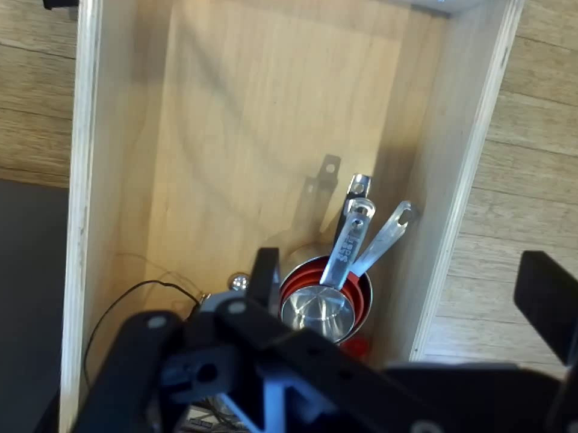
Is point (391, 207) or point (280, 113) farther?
point (391, 207)

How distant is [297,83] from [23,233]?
0.63 m

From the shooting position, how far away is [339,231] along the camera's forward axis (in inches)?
14.44

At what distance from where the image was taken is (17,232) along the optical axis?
78.6 centimetres

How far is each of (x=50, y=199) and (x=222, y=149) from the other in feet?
2.61

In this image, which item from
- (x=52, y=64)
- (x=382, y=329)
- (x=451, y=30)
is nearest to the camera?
(x=451, y=30)

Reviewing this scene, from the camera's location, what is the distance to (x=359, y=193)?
0.36 m

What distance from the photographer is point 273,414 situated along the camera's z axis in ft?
0.32

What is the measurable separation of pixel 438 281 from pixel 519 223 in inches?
42.80

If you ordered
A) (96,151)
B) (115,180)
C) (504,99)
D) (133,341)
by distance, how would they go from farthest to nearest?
(504,99) → (115,180) → (96,151) → (133,341)

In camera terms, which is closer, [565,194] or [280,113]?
[280,113]

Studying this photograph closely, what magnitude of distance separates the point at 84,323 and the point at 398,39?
1.092 ft

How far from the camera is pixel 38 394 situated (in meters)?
0.41

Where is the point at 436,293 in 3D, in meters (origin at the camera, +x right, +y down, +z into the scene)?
(0.112, 0.059, 0.331)

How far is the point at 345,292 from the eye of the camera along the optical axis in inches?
15.22

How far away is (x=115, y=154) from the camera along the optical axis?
33.6cm

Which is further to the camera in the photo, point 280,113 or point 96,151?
point 280,113

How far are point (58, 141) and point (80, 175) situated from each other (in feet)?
3.13

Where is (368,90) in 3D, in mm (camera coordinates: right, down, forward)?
(70, -110, 382)

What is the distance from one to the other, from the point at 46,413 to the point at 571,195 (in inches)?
53.91

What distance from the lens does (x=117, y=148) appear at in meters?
0.34

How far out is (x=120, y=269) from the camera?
39.4 centimetres

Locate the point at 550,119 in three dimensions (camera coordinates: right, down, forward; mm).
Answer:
(764, -284, 1251)
